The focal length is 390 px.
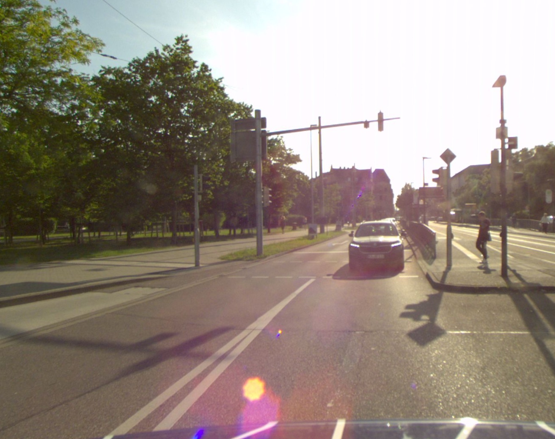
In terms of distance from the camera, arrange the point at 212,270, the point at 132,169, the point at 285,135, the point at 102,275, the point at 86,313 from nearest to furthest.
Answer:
the point at 86,313 < the point at 102,275 < the point at 212,270 < the point at 285,135 < the point at 132,169

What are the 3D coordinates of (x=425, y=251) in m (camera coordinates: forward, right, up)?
(16.20, 6.56, -1.39)

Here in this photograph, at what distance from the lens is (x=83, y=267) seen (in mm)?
14731

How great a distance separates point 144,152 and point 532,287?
746 inches

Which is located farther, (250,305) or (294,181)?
(294,181)

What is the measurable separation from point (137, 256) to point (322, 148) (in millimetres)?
23365

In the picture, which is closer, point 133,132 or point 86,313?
point 86,313

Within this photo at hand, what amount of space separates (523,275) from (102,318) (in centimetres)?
945

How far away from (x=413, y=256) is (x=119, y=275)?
11.0 m

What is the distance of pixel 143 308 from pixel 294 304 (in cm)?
308

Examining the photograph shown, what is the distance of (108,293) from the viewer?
9936 mm

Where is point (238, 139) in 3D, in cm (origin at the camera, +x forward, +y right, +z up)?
(1807, -157, 360)

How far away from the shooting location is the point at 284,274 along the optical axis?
12585mm

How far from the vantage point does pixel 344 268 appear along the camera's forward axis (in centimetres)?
1369

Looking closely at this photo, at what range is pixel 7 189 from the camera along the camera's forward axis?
84.7 ft

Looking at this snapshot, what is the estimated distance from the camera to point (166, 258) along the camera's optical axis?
1733 cm

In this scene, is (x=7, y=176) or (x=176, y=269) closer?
(x=176, y=269)

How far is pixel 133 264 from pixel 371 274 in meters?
8.98

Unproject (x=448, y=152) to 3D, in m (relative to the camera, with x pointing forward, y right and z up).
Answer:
(11.45, 5.40, 2.09)

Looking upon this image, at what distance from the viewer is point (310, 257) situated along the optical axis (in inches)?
688

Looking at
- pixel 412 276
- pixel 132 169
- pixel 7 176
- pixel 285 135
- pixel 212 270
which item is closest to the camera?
pixel 412 276

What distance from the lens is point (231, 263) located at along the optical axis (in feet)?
51.9

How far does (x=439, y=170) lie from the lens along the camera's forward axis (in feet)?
37.6
